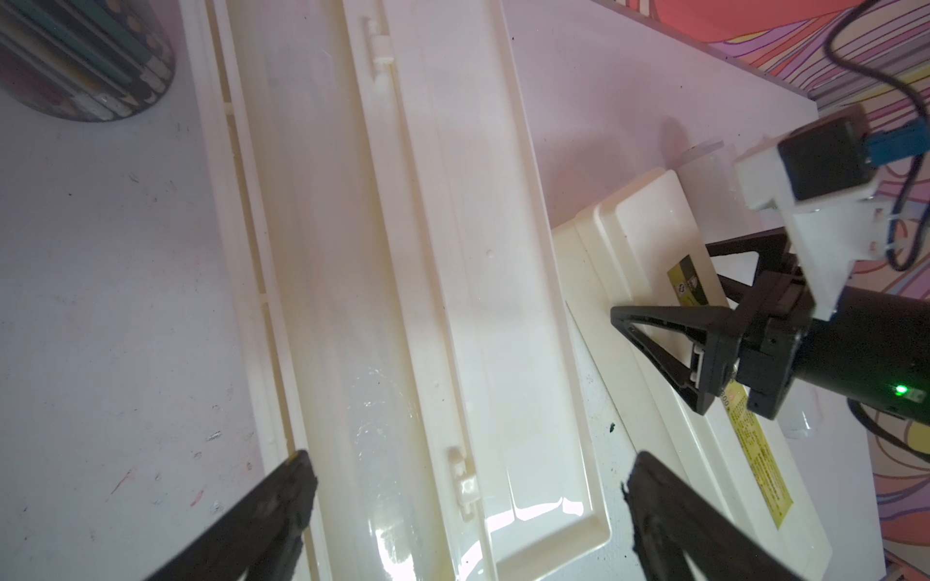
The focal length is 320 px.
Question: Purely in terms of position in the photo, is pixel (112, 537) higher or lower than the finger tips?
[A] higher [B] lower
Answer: [B]

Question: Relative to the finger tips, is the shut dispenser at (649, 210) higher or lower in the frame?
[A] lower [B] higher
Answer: [B]

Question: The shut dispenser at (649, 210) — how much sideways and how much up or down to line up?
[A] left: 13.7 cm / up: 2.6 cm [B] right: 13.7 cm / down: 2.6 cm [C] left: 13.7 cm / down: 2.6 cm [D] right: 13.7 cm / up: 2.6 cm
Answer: [D]

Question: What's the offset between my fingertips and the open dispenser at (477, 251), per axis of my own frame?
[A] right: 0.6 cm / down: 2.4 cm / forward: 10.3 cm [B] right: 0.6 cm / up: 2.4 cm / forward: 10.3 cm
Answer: [B]

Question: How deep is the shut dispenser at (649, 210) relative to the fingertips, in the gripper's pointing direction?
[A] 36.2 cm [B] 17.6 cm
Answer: [B]

